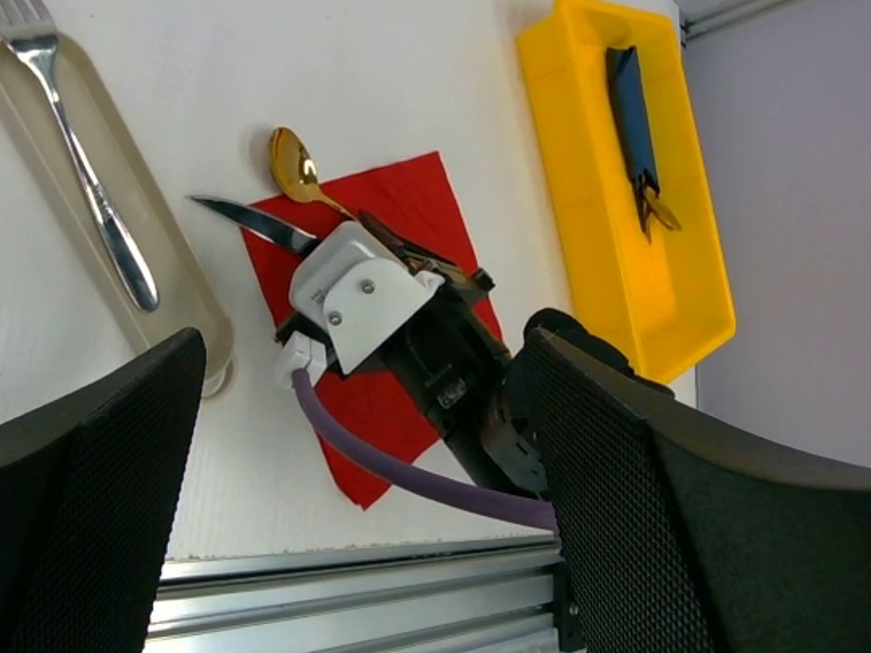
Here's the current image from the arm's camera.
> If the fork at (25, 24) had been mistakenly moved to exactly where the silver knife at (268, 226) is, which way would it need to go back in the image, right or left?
left
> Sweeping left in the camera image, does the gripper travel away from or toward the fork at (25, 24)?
toward
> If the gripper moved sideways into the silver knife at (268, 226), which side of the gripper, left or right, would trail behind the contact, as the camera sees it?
right
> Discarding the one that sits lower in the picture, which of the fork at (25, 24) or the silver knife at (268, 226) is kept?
the fork
